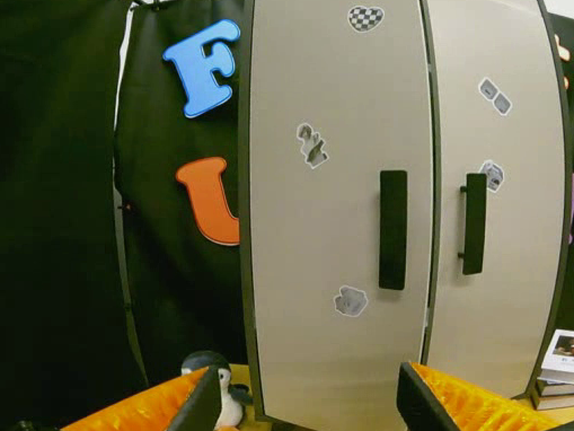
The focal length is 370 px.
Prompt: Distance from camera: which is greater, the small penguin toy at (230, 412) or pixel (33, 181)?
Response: pixel (33, 181)

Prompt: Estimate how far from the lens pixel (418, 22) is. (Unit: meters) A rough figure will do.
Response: 0.35 m

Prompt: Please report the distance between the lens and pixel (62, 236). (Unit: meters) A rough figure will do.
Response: 0.81 m

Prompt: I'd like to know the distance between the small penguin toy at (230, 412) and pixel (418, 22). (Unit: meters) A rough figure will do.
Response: 0.79 m

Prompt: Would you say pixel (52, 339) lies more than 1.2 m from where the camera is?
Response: nope

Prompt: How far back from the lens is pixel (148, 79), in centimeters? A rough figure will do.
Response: 101 cm

